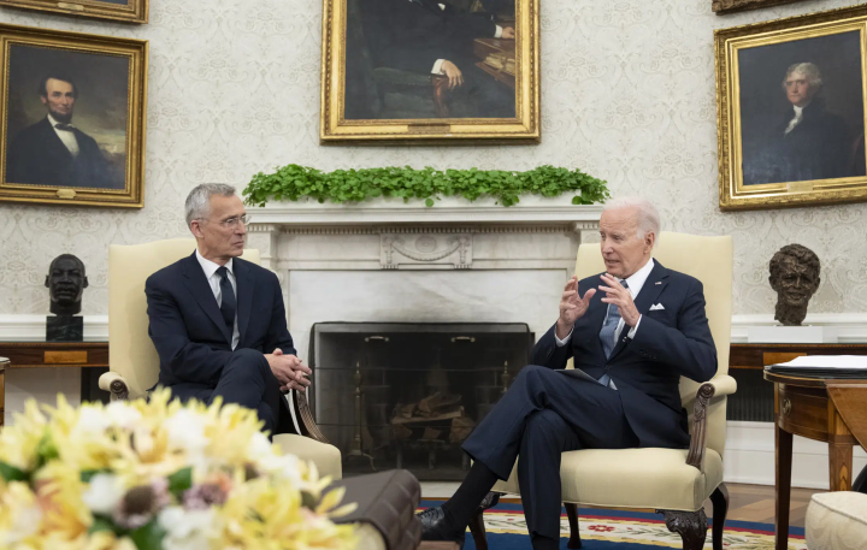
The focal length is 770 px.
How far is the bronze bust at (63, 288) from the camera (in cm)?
487.5
